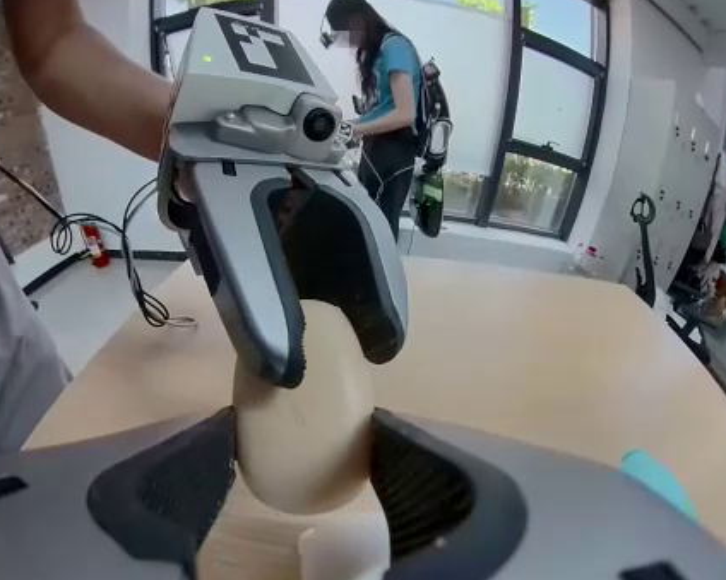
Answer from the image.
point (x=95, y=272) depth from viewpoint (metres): 1.5
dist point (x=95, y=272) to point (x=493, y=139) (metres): 3.4
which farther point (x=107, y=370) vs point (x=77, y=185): point (x=77, y=185)
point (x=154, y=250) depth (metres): 1.8
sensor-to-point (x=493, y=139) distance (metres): 1.8
